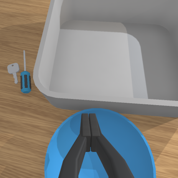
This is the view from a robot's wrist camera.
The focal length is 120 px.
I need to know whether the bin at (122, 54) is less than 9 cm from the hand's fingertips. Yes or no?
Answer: no
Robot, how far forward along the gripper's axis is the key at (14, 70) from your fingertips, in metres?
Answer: About 0.119 m, forward only.
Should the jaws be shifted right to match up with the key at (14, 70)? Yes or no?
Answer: no
